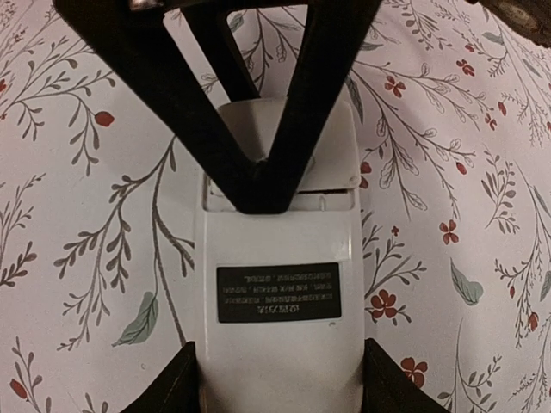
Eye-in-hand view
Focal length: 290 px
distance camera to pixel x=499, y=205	13.4 cm
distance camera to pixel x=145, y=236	10.6 cm
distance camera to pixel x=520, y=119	16.1 cm
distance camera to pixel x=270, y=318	8.2 cm
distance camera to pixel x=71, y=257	9.9 cm
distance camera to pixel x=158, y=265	10.4 cm
